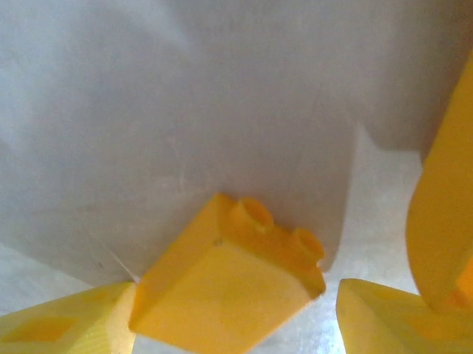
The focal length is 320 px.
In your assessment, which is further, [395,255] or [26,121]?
[395,255]

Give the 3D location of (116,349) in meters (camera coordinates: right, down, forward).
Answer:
(-0.029, 0.042, 0.077)

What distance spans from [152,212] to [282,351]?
0.075 metres

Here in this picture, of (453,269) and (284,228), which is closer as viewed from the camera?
(453,269)

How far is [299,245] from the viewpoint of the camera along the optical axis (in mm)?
75

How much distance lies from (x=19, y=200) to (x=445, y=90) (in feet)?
0.316

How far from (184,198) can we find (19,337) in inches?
1.72

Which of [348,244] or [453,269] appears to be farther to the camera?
[348,244]

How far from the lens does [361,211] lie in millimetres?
80

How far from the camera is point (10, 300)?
3.62 inches

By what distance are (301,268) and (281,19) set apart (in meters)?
0.051

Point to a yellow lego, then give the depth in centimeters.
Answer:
(225, 300), 7.4 centimeters

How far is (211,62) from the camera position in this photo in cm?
5.9

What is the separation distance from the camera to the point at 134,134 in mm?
66

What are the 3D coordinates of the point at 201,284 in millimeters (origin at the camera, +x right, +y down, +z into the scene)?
(-8, 24, 71)

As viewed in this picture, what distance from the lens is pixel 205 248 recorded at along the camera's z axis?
6.6 cm

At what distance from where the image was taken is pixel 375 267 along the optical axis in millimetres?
92

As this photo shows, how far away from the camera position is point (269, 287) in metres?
0.071
